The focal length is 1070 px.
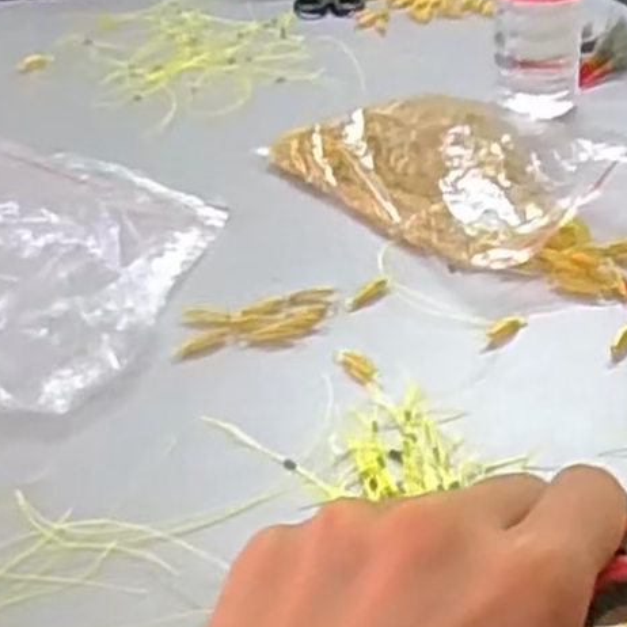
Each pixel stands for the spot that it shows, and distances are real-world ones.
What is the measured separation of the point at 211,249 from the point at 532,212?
17.6 cm

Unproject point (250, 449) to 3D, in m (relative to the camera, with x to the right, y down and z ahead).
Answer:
(-0.026, 0.058, 0.459)

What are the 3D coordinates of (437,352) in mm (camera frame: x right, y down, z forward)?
(59, 19, 508)

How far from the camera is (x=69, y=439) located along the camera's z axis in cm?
46.9

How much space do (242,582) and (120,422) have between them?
0.793ft

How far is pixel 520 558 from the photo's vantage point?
0.711 ft

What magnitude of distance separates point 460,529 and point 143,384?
292 millimetres

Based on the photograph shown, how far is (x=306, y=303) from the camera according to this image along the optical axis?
55.0 centimetres

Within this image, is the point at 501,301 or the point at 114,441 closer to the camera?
the point at 114,441

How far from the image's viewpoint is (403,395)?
48.2 centimetres

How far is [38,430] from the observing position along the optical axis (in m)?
0.473

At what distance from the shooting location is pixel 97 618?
0.383 meters

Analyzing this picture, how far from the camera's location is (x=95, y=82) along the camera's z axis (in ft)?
2.653

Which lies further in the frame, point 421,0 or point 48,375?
point 421,0

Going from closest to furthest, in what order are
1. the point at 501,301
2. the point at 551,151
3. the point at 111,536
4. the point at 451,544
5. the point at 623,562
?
1. the point at 451,544
2. the point at 623,562
3. the point at 111,536
4. the point at 501,301
5. the point at 551,151

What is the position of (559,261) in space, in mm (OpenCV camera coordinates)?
(132, -28, 567)

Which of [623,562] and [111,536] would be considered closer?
[623,562]

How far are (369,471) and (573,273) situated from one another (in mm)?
187

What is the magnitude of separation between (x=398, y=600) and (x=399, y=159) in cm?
47.0

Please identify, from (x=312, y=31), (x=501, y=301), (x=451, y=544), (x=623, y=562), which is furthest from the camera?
(x=312, y=31)

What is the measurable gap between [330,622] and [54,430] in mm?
274

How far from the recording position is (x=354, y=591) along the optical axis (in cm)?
22.4

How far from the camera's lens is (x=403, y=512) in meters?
0.230
